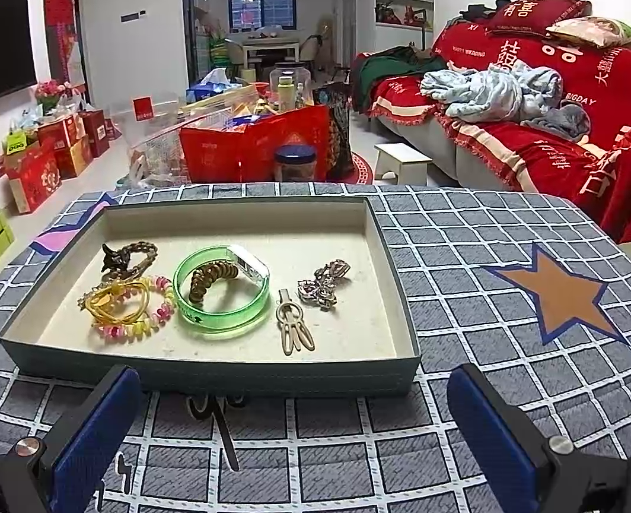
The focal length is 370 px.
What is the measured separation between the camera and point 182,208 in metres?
0.362

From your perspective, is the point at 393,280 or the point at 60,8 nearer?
the point at 393,280

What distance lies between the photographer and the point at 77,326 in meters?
0.248

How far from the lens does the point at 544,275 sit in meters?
0.319

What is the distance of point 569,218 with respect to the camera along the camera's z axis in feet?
1.394

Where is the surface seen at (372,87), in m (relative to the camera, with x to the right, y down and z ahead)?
(0.430, -1.228, 2.445)

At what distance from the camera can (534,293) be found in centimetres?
29.6

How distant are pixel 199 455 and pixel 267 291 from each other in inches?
5.32

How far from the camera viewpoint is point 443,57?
248.8 cm

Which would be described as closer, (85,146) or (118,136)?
(85,146)

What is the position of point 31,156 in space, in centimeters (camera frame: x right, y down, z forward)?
(-170.6, -62.4, 165.6)

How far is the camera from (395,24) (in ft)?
12.875

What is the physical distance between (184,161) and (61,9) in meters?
3.366

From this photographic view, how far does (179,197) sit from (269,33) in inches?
237.06

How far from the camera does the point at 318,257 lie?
1.094 feet

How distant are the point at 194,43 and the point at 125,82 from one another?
50.34 inches

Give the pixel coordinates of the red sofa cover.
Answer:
[598,96]

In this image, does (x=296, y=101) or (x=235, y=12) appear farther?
(x=235, y=12)
